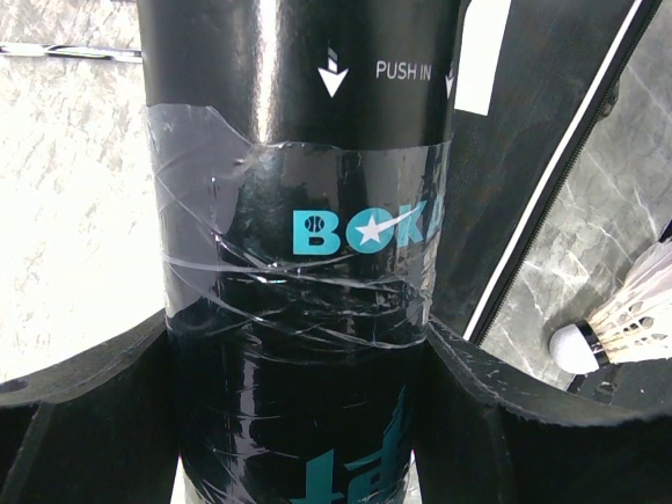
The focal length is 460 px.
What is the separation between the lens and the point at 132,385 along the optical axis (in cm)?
8.7

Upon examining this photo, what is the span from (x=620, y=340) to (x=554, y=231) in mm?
70

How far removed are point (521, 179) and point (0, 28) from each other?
0.334 meters

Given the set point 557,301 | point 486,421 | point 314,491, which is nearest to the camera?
point 486,421

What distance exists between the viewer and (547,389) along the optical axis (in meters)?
0.082

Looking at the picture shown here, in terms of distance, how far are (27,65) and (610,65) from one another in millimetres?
341

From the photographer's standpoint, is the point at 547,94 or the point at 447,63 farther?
the point at 547,94

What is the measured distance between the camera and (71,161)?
0.279 m

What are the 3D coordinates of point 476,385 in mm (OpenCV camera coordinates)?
(25, 24, 82)

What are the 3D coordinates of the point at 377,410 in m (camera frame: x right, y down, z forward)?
(0.008, 0.032, 0.093)

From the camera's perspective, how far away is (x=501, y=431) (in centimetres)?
6.7

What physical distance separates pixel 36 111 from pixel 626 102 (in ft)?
1.193

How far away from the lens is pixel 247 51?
69 mm

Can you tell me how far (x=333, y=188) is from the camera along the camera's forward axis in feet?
0.244

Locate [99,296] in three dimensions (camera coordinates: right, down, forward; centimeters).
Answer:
(-14.6, 2.7, 27.3)

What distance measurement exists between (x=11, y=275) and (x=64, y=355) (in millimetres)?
61

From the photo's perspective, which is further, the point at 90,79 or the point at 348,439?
the point at 90,79

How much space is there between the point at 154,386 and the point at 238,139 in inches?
2.37

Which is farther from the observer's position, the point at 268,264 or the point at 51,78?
the point at 51,78

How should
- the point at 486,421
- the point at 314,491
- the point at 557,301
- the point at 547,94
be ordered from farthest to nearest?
1. the point at 557,301
2. the point at 547,94
3. the point at 314,491
4. the point at 486,421

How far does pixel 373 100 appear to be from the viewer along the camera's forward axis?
0.237 feet

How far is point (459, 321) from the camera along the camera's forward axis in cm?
23.4

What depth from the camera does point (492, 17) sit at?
0.238 m
